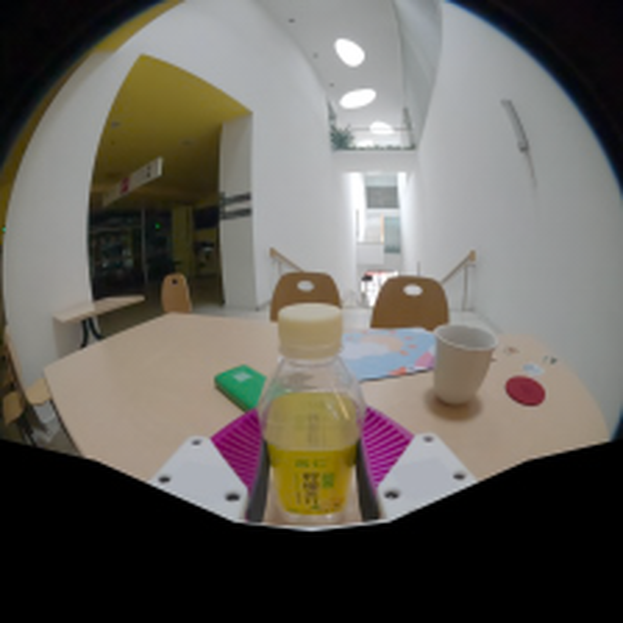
Which is the more distant of the surface at x=504, y=324 and the surface at x=204, y=146? Answer: the surface at x=204, y=146
Which is the more distant of the surface at x=262, y=310 and the surface at x=510, y=321? Answer: the surface at x=262, y=310
Which is the more distant of the surface at x=315, y=179 and the surface at x=357, y=357? Answer: the surface at x=315, y=179
How far into the scene is the surface at x=265, y=115, counting from the camera in cm? Answer: 280 cm
what is distance between the surface at x=357, y=357 and the surface at x=262, y=310
Give it in cm. Answer: 304 cm
